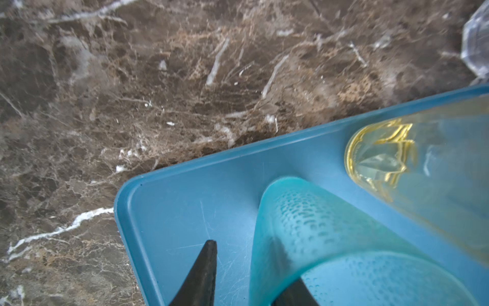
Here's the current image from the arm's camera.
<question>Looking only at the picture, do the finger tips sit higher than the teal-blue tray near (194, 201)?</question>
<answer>No.</answer>
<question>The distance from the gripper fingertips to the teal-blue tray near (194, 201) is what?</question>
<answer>I'd put it at 93 millimeters.</answer>
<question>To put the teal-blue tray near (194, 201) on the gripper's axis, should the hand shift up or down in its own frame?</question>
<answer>It's down.</answer>
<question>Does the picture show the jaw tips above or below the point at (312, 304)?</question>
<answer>The jaw tips appear above the point at (312, 304) in the picture.</answer>
